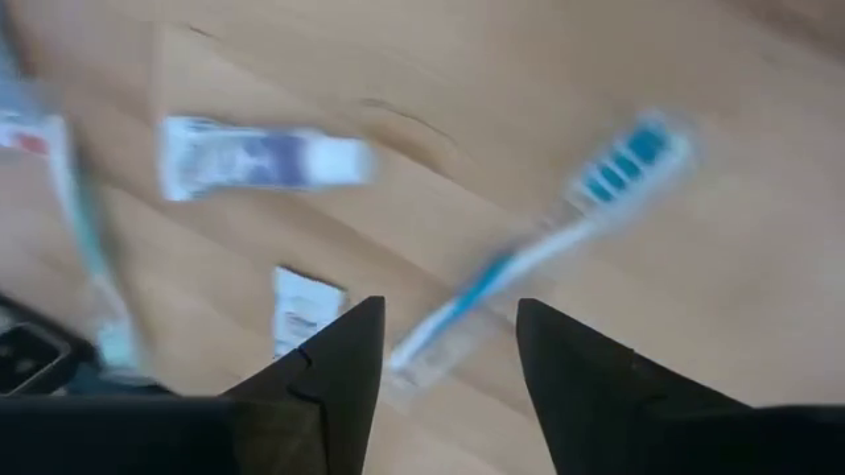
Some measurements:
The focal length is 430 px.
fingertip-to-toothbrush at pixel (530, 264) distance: 65mm
